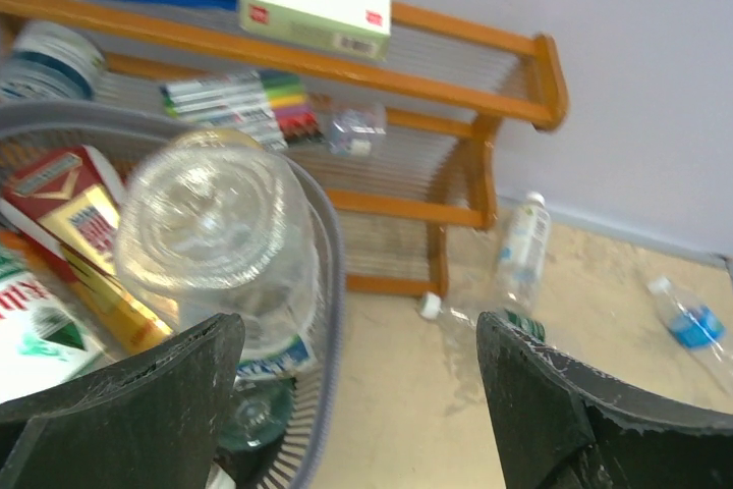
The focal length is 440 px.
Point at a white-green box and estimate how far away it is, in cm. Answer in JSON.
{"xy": [342, 25], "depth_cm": 32.9}
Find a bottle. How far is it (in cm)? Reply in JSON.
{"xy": [698, 331], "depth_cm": 68.5}
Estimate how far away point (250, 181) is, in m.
0.15
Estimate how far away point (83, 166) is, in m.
0.27
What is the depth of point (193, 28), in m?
0.32
